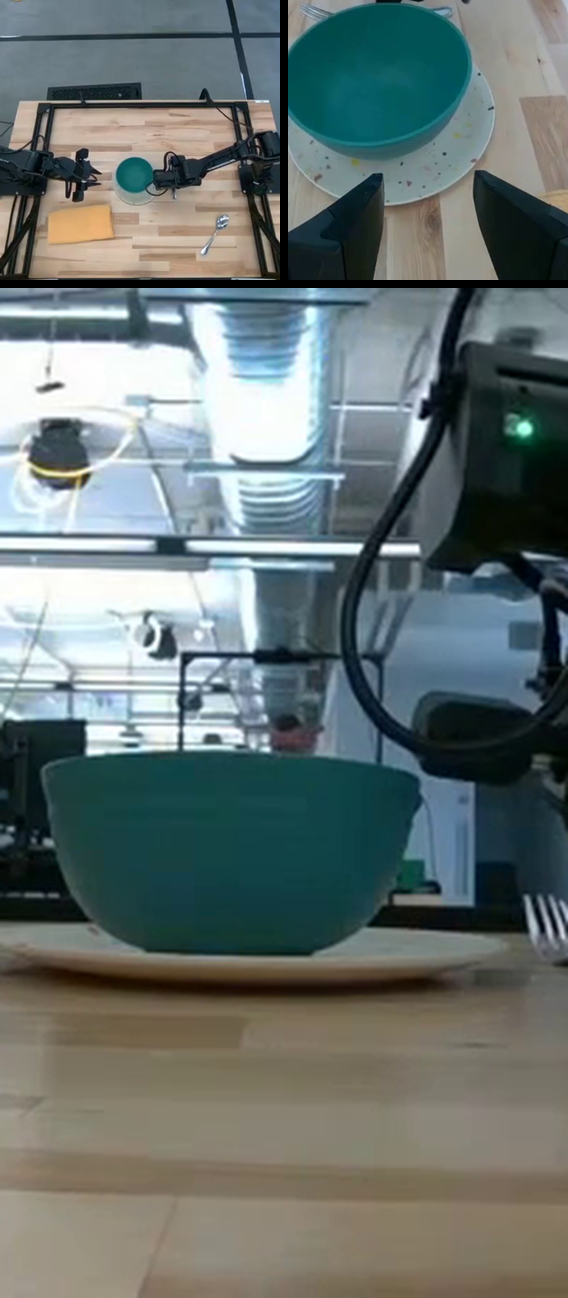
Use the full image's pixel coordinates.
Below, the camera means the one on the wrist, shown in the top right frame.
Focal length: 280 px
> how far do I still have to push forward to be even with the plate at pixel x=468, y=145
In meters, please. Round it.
0.14 m
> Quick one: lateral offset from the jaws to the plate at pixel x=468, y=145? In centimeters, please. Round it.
5 cm right
